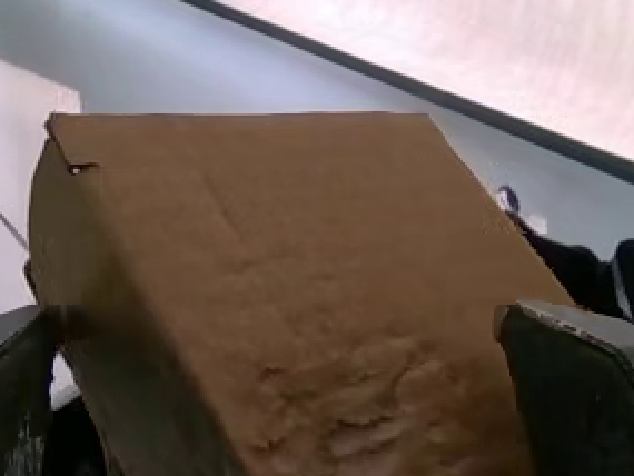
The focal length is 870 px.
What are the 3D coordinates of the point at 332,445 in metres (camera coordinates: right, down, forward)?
(0.002, 0.021, 0.089)

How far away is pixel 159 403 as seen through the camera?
0.308 feet

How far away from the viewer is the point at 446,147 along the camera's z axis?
0.143 meters

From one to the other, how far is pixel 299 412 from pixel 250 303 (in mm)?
14

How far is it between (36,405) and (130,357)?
0.013 m

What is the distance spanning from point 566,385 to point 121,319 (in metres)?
0.048

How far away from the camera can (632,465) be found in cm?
7.7

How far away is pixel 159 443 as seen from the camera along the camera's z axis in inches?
3.77

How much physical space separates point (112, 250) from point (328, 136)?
0.143 ft

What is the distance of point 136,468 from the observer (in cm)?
10.3

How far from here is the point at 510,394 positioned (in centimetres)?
10.4

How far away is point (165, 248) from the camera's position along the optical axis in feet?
0.326

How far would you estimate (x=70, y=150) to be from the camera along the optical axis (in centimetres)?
10.4

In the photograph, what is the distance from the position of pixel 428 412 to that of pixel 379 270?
0.070ft

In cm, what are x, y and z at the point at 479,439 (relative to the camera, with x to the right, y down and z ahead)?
(1.8, 2.2, 9.7)

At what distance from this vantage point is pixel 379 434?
93 mm

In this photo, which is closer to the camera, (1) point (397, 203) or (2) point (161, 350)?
(2) point (161, 350)

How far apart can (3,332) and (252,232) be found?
1.32 inches

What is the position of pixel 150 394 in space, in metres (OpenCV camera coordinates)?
(-0.019, 0.018, 0.095)
